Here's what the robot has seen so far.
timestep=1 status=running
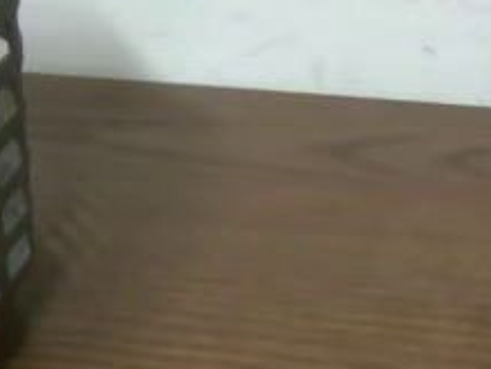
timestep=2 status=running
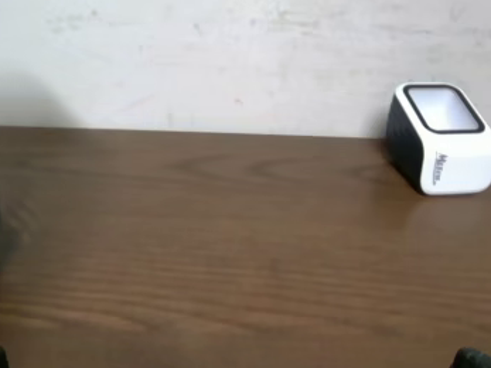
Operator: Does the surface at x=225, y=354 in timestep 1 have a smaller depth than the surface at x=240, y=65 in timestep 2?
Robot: yes
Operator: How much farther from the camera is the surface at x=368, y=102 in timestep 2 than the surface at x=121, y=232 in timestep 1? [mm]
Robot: 144 millimeters
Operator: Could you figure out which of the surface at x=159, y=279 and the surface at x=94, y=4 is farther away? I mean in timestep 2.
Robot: the surface at x=94, y=4
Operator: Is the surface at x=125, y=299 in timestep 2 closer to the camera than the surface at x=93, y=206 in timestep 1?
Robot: yes
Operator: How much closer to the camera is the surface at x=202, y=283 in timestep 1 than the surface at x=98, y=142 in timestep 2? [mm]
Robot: 154 millimeters
